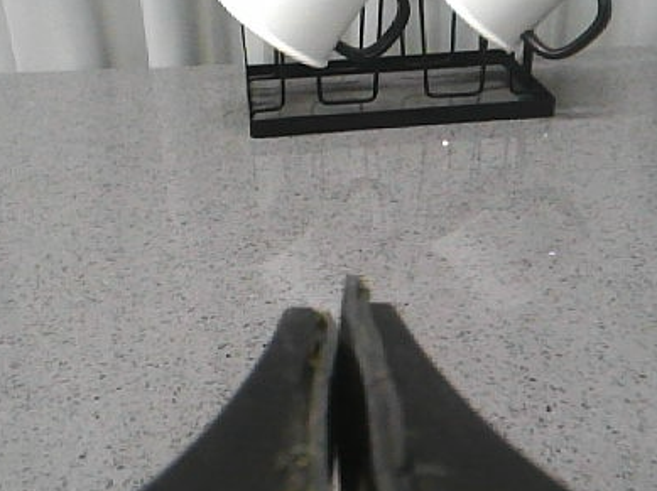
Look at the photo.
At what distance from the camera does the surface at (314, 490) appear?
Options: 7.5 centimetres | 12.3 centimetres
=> 7.5 centimetres
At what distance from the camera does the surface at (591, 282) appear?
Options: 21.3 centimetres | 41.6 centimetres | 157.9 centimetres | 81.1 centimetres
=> 41.6 centimetres
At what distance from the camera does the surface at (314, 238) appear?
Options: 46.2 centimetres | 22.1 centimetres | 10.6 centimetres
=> 46.2 centimetres
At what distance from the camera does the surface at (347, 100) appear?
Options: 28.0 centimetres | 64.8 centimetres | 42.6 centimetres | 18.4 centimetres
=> 64.8 centimetres
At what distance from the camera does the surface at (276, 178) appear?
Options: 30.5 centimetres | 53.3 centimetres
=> 53.3 centimetres
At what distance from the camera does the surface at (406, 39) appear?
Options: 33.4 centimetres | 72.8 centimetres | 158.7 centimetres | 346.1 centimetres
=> 72.8 centimetres
